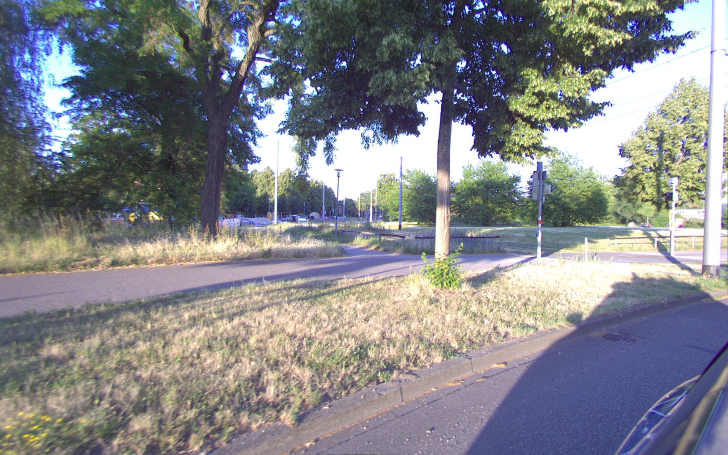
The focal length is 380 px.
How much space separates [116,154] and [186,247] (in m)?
11.1

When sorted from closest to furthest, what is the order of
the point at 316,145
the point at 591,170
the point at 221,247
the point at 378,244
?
the point at 221,247 → the point at 316,145 → the point at 378,244 → the point at 591,170

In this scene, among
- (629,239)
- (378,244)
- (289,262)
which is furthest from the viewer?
(629,239)

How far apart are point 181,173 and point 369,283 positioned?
62.8ft

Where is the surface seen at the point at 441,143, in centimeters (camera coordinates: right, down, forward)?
(160, -150, 732)

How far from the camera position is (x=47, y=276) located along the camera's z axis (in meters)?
7.93

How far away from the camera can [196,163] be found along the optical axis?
18.7 m

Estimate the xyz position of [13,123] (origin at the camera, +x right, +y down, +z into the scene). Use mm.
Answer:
(-12841, -3553, 13979)

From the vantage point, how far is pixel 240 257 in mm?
11239

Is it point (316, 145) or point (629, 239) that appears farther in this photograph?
point (629, 239)

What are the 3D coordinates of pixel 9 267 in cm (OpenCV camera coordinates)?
(-766, 92, 825)

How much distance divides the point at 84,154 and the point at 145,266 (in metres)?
14.0

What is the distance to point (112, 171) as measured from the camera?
19.4 meters

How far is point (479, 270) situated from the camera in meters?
10.2

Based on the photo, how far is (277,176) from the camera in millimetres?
42374

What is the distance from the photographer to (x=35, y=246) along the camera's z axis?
9.85 metres

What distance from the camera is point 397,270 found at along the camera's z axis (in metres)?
10.2

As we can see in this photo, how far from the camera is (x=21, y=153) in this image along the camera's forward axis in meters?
12.9

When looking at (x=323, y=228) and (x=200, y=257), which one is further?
(x=323, y=228)

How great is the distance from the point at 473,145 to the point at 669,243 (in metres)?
19.8

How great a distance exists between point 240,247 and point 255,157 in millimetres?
11389

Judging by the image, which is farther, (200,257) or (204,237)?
(204,237)

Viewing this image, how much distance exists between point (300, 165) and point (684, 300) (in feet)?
38.2
